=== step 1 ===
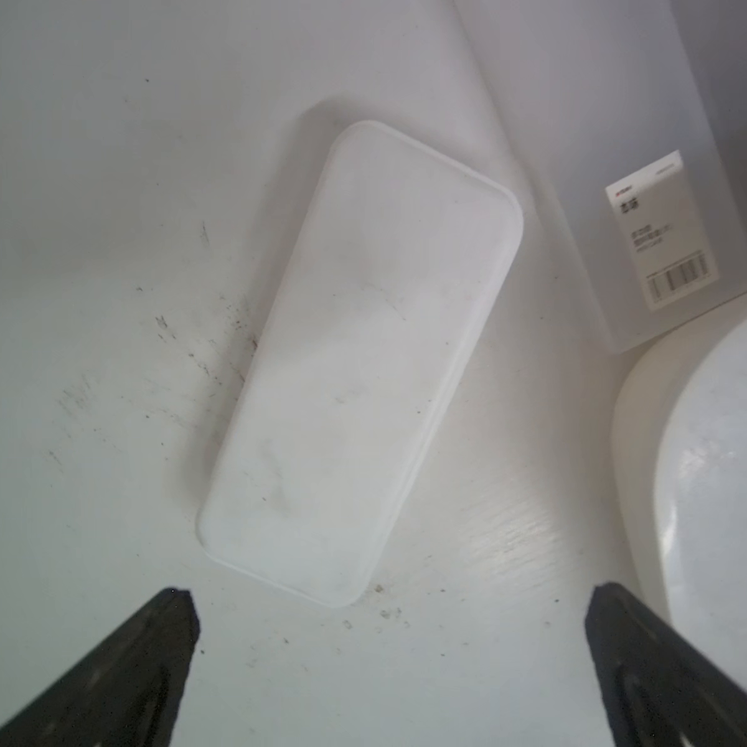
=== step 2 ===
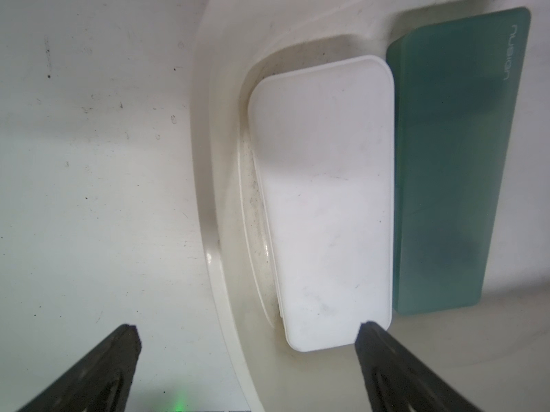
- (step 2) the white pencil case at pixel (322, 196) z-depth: 157 millimetres
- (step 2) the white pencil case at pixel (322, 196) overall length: 198 millimetres
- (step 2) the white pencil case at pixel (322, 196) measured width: 90 millimetres
